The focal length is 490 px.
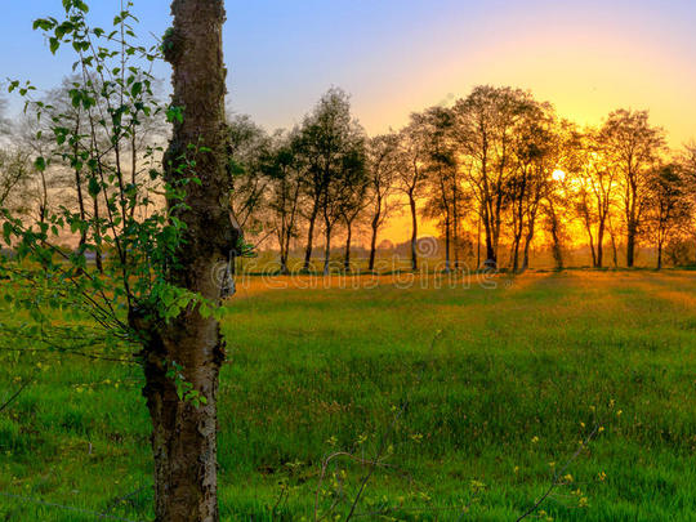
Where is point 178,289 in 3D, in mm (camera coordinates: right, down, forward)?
(-1074, 180, 3175)

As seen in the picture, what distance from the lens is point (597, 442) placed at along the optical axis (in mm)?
8024

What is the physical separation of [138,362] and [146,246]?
1.00 meters

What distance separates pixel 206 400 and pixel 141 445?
18.3 ft

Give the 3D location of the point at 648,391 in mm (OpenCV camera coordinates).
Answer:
(6510, 2816, 10518)

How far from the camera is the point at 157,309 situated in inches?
143

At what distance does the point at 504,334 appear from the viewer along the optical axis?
56.2 ft

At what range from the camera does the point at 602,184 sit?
66766mm

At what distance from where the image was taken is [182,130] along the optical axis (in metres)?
4.03

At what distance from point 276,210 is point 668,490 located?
65371 mm

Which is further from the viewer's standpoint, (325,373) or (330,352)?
(330,352)

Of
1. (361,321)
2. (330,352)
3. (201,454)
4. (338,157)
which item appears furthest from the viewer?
(338,157)

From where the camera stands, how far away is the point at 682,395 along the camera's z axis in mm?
10229

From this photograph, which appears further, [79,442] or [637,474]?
[79,442]

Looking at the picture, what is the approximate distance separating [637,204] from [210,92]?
7422 centimetres

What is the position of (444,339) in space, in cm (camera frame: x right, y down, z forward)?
(316, 258, 1615)

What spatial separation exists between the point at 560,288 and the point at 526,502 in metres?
31.3

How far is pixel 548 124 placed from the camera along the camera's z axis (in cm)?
5530

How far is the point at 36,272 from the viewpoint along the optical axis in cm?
343

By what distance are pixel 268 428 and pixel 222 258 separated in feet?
18.4

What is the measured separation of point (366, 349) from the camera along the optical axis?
1456 cm

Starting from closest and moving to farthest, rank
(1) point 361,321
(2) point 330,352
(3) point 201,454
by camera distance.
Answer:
(3) point 201,454
(2) point 330,352
(1) point 361,321

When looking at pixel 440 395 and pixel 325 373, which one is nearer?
pixel 440 395
